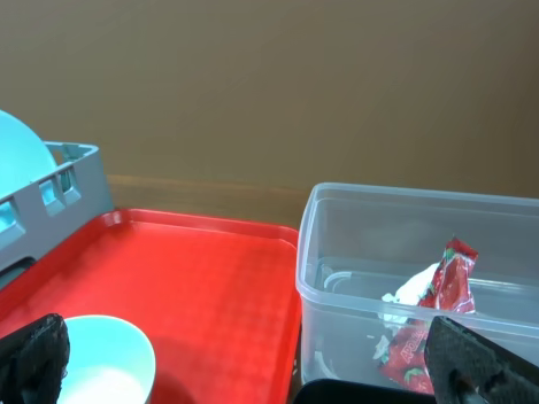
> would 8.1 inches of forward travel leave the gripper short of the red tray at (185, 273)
yes
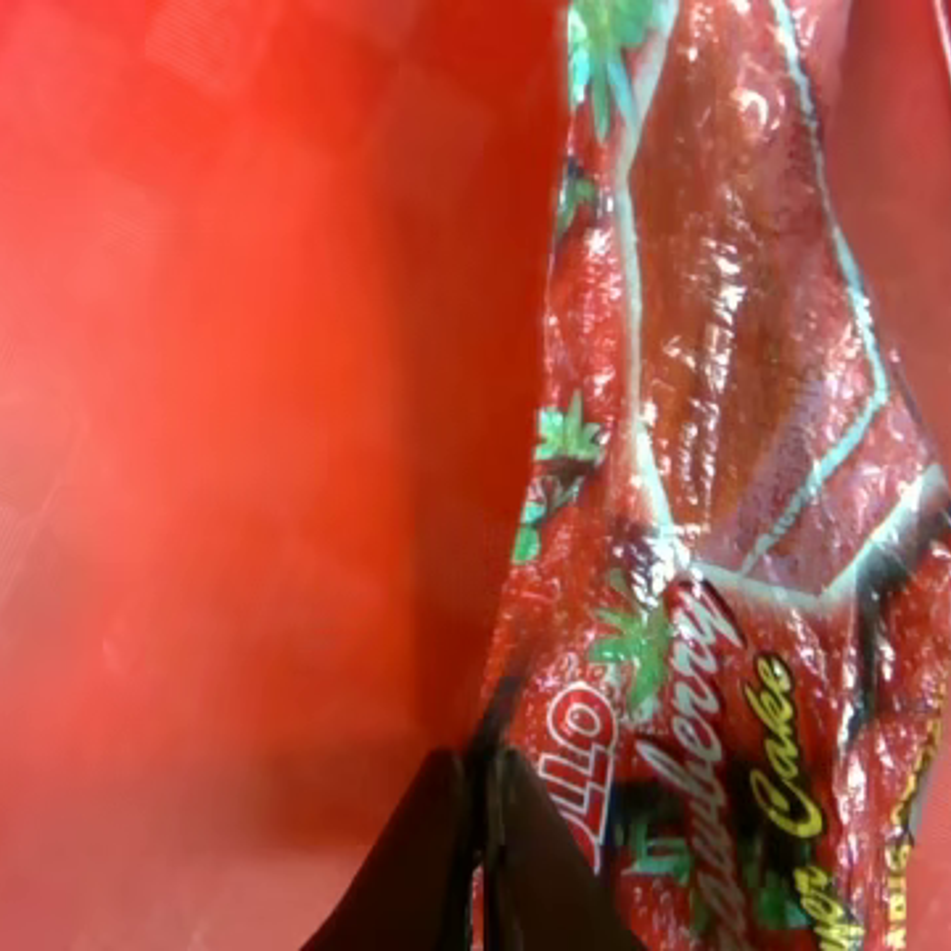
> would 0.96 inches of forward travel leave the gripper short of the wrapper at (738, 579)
no
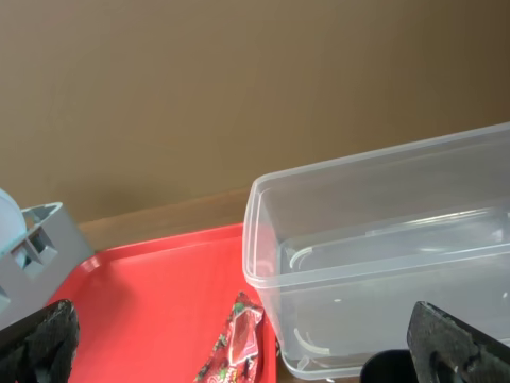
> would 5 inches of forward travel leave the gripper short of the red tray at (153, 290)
yes
